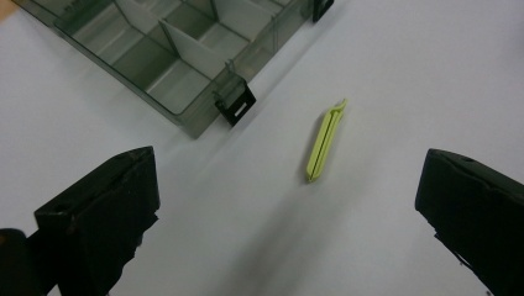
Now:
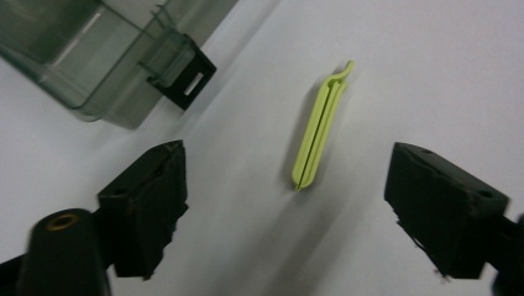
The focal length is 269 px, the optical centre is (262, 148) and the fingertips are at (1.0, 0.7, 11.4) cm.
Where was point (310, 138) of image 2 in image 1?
[319, 146]
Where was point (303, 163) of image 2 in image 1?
[314, 161]
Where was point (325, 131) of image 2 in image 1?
[329, 142]
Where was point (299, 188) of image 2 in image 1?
[311, 178]
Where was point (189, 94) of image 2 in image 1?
[237, 116]
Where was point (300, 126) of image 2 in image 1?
[312, 140]
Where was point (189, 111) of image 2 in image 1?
[235, 128]
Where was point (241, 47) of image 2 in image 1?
[272, 88]
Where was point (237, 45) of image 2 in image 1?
[270, 86]
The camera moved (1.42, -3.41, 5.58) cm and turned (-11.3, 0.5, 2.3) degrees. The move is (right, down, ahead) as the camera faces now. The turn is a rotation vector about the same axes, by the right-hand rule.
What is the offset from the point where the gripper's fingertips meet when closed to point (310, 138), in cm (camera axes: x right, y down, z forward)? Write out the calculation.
In image 1: (319, 146)
Lens distortion: small
Corrected for the turn = (319, 146) rotated by (11.3, -0.5, -2.3) degrees = (317, 90)
Parallax in y = 90 - 138 = -48 px
Pixels from centre = 90 - 148 = -58 px
Depth = (focal length · move down - pixels from centre · move ahead) / parallax = (269 · (-3.41) - (-58) · 5.58) / (-48) = (-917.29 - (-323.64)) / (-48) = -593.65 / (-48) = 12.4 cm
Right of the camera = (x - centre x) · depth / focal length = (310 - 262) · 12.4 / 269 = 2.2 cm
Down from the camera = (y - centre y) · depth / focal length = (138 - 148) · 12.4 / 269 = -0.5 cm
Offset = (right, down, depth) - fingertips = (2.2, -0.5, 12.4) - (1.0, 0.7, 11.4) = (1.2, -1.2, 1.0) cm
Between the fingers? maybe
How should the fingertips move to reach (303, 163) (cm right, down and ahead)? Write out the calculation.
In image 1: (314, 161)
Lens distortion: small
Corrected for the turn = (314, 161) rotated by (11.3, -0.5, -2.3) degrees = (312, 106)
Parallax in y = 106 - 163 = -57 px
Pixels from centre = 106 - 148 = -42 px
Depth = (focal length · move down - pixels from centre · move ahead) / parallax = (269 · (-3.41) - (-42) · 5.58) / (-57) = (-917.29 - (-234.36)) / (-57) = -682.93 / (-57) = 12.0 cm
Right of the camera = (x - centre x) · depth / focal length = (303 - 262) · 12.0 / 269 = 1.8 cm
Down from the camera = (y - centre y) · depth / focal length = (163 - 148) · 12.0 / 269 = 0.7 cm
Offset = (right, down, depth) - fingertips = (1.8, 0.7, 12.0) - (1.0, 0.7, 11.4) = (0.8, 0.0, 0.6) cm
Between the fingers? maybe
